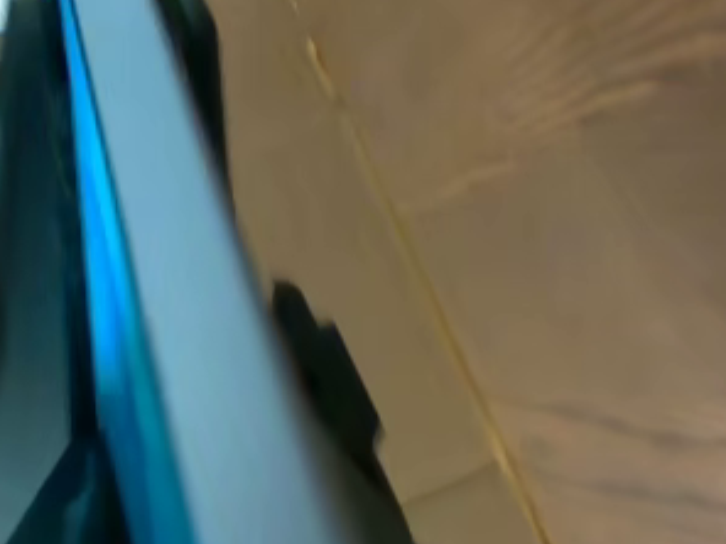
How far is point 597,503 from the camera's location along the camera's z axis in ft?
2.271

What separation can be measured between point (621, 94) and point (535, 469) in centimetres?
43.9

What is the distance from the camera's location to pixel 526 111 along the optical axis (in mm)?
521

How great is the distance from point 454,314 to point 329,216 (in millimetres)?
153

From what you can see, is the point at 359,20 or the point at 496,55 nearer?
the point at 496,55

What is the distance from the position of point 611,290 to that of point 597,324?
41 mm

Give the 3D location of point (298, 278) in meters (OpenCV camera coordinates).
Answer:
(-0.067, 0.006, 0.811)

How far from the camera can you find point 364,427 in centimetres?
14.8

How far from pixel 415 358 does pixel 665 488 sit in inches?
11.38

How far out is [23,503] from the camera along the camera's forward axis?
0.092 meters

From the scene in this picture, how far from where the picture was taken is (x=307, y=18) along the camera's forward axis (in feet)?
2.658

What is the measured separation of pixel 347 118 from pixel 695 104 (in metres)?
0.478

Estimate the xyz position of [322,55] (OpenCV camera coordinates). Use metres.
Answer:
(-0.042, -0.225, 0.821)

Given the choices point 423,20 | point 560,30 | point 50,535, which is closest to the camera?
point 50,535

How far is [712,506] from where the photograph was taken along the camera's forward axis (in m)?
0.539

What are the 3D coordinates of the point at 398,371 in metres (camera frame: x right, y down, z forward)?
(0.030, 0.097, 0.825)

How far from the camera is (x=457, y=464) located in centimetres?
83.7

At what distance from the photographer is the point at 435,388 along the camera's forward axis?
83.2 centimetres

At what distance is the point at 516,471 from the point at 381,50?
42.7 cm

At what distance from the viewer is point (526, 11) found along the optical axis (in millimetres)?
472

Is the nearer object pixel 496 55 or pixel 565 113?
pixel 565 113

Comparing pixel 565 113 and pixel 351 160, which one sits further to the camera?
pixel 351 160

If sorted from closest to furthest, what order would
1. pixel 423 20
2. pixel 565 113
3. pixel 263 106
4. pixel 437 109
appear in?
1. pixel 565 113
2. pixel 423 20
3. pixel 437 109
4. pixel 263 106
